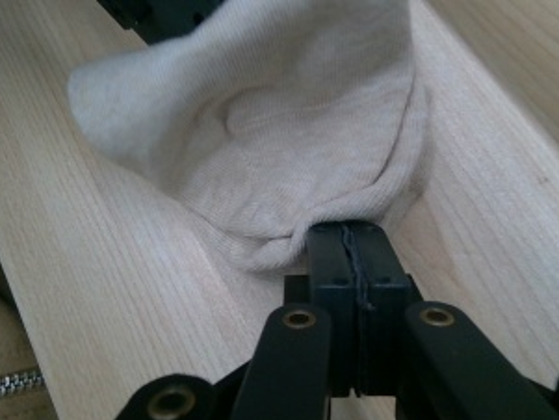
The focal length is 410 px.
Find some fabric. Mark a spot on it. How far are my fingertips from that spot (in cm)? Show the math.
Where the fingertips would meet: pixel (339, 246), depth ≈ 11.2 cm
Fabric: pixel (260, 114), depth ≈ 9.6 cm
Ahead = object depth - fingertip depth = 9.6 - 11.2 = -1.6 cm
Right of the fingertips ≈ -2.0 cm
Down from the fingertips ≈ -3.2 cm
Total distance = √(ahead² + right² + down²) = √((-1.6)² + (-2.0)² + (-3.2)²) = 4.1 cm
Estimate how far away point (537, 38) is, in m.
0.127
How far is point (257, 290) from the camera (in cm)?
12.1
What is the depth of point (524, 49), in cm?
12.7
